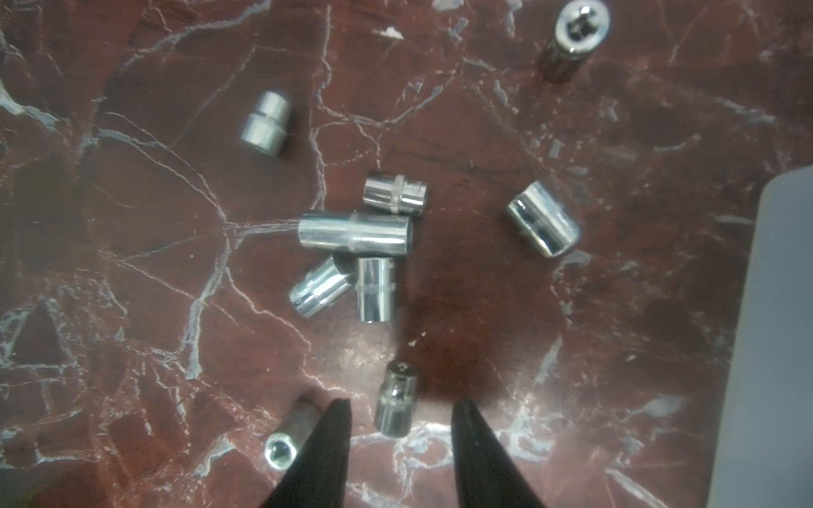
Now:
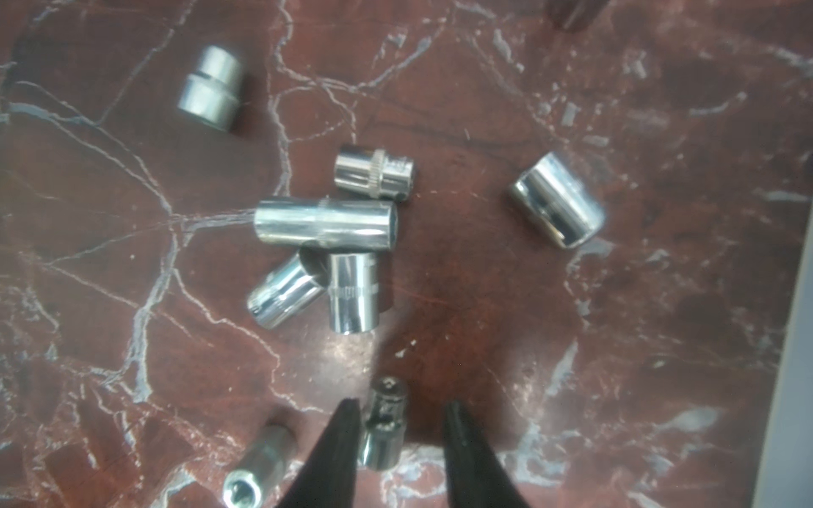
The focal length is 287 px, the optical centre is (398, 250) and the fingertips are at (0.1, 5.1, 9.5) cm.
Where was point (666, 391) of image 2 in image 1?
[638, 381]
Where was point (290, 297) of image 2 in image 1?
[324, 292]
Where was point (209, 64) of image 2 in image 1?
[266, 105]
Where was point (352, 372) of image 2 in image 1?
[371, 358]
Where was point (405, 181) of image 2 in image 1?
[420, 201]
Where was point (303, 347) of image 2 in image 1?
[331, 336]
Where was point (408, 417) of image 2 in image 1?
[418, 397]
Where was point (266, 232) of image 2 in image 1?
[307, 238]
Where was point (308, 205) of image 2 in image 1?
[342, 218]
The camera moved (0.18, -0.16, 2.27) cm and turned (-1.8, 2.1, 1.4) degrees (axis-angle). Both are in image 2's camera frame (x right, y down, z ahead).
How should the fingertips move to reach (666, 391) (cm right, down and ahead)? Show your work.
Match in image 1: (638, 381)
Lens distortion: small
With the camera's turn undone = (638, 381) rotated by (1.8, -2.1, -1.4) degrees = (621, 361)
Shift in x = 621 − 666 = -45 px
Pixels from centre = 621 − 398 = 223 px
Depth = (focal length × move right − pixels from centre × move ahead) ÷ shift = (287 × 0.18 − 223 × 2.27) ÷ (-45) = (51.66 − 506.21) ÷ (-45) = -454.55 ÷ (-45) = 10.1 cm
Right of the camera ≈ 9.5 cm
Down from the camera ≈ 4.7 cm
Offset = (right, down, depth) − fingertips = (9.5, 4.7, 10.1) − (0.1, 5.1, 9.5) = (9.4, -0.4, 0.6) cm
Between the fingers? no
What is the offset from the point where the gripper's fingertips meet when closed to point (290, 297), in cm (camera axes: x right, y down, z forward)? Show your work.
Match in image 1: (324, 292)
Lens distortion: small
With the camera's turn undone = (324, 292) rotated by (1.8, -2.1, -1.4) degrees = (314, 285)
Shift in x = 314 − 290 = 24 px
Pixels from centre = 314 − 398 = -84 px
Depth = (focal length × move right − pixels from centre × move ahead) ÷ shift = (287 × 0.18 − (-84) × 2.27) ÷ 24 = (51.66 − (-190.68)) ÷ 24 = 242.34 ÷ 24 = 10.1 cm
Right of the camera = (x − centre x) × depth ÷ focal length = (290 − 398) × 10.1 ÷ 287 = -3.8 cm
Down from the camera = (y − centre y) × depth ÷ focal length = (297 − 250) × 10.1 ÷ 287 = 1.7 cm
Offset = (right, down, depth) − fingertips = (-3.8, 1.7, 10.1) − (0.1, 5.1, 9.5) = (-3.9, -3.4, 0.6) cm
Between the fingers? no
